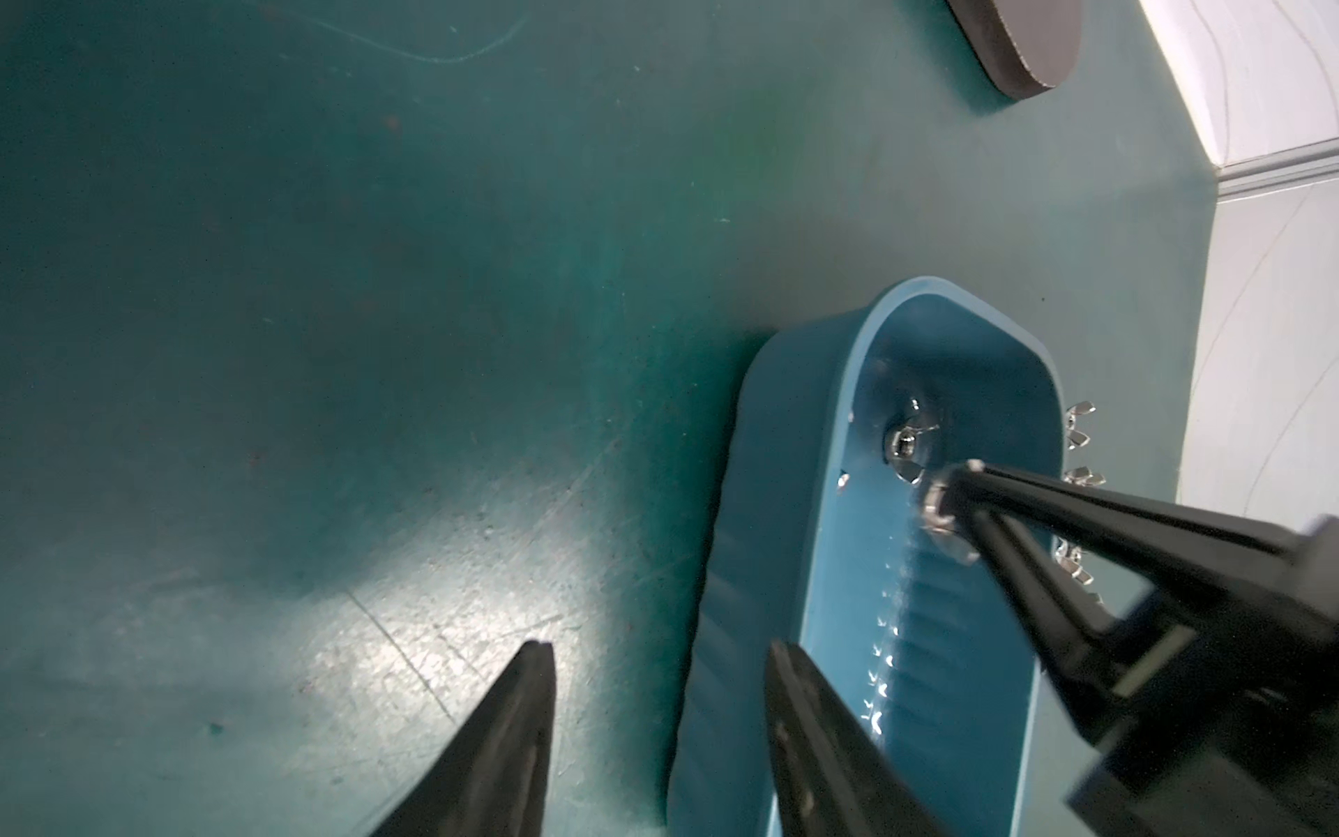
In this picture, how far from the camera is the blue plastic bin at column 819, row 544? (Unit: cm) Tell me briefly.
Approximately 13.7 centimeters.
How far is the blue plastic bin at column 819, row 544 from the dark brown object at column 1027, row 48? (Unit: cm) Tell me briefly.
Best guess: 31.2 centimeters.
